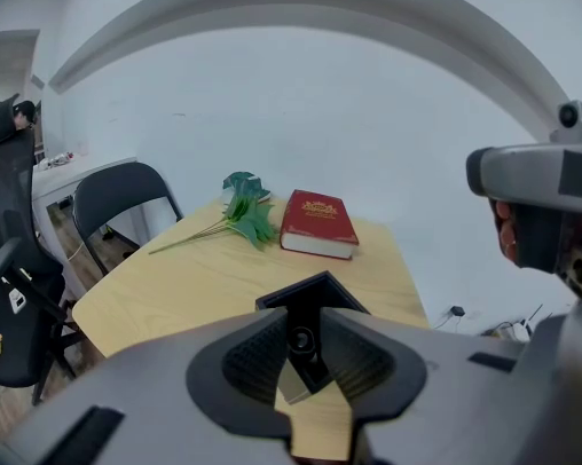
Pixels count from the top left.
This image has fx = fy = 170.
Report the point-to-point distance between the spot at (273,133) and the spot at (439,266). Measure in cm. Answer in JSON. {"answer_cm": 88.2}
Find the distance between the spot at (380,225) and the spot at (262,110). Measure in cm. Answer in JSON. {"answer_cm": 58.7}
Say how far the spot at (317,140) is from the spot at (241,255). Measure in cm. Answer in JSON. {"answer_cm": 43.1}
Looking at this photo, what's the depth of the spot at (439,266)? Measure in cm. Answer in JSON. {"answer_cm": 61.6}
